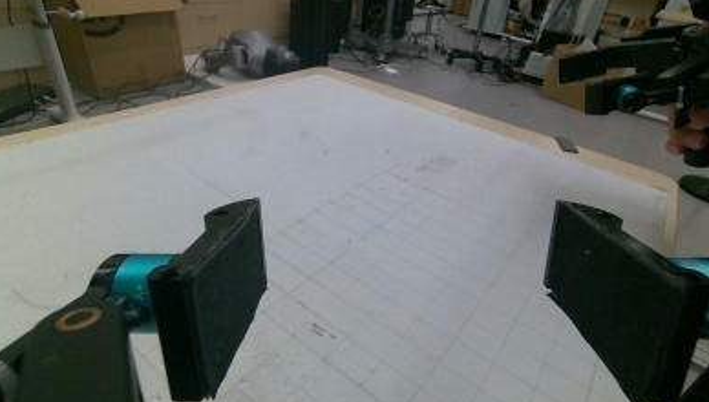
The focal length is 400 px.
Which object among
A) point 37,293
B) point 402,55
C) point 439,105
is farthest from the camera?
point 402,55

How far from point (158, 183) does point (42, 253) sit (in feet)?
0.323

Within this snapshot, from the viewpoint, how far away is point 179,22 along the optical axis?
274.2cm

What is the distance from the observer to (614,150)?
7.328 ft

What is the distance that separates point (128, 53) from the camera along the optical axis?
7.130 ft

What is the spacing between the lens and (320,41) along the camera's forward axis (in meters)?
1.429

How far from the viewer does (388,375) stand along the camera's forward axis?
0.671 ft

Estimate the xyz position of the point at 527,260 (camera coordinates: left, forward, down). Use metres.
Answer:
(-0.130, 0.293, 0.045)

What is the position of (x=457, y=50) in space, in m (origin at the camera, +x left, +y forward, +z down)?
(-0.920, 3.502, -1.341)

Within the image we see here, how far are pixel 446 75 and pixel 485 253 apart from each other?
314.1cm

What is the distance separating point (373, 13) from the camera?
3.799m

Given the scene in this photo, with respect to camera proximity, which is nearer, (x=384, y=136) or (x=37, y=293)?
(x=37, y=293)

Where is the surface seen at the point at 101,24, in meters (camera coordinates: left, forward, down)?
(1.262, 2.016, -0.881)

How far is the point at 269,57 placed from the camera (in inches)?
98.96

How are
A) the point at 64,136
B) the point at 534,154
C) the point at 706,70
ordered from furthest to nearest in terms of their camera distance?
the point at 534,154, the point at 64,136, the point at 706,70

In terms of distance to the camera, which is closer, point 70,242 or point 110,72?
point 70,242

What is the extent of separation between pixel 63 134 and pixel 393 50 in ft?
11.592

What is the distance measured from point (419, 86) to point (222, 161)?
8.847 feet

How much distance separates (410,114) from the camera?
533 millimetres

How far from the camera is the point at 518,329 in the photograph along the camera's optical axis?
0.237 m

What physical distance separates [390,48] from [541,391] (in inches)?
145.94

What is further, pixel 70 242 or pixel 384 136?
pixel 384 136

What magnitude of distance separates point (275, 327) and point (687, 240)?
6.250 ft
